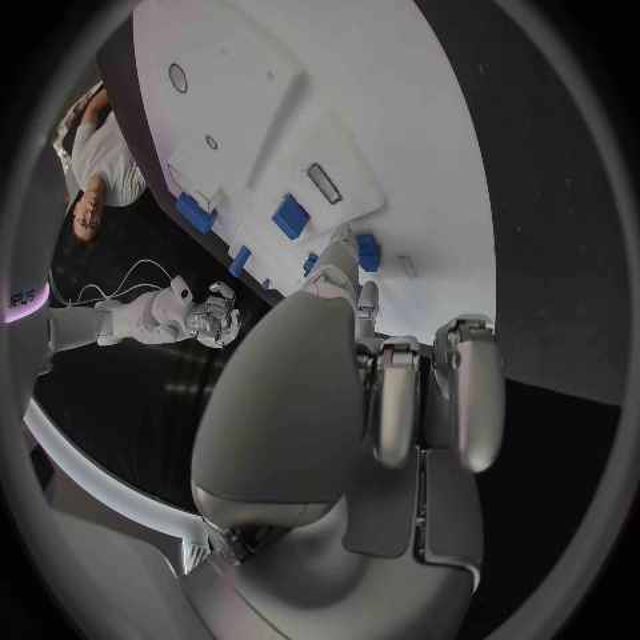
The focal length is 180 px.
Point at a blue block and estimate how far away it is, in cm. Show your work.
Pixel: (290, 216)
Edges: (280, 205), (302, 230)
Size in the image = √((302 - 280)² + (230 - 205)²) = 33 px
Real size ≈ 2.2 cm
Distance = focal length × real size / size in the image = 180 × 2.2 / 33 = 12.0 cm
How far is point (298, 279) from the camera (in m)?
0.258
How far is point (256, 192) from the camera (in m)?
0.154
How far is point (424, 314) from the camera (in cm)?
16.2
